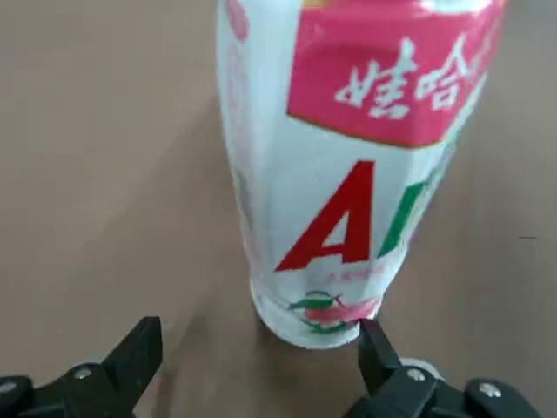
**fingers to the bottle how far
Tell me briefly.**
I'd put it at 12.1 cm.

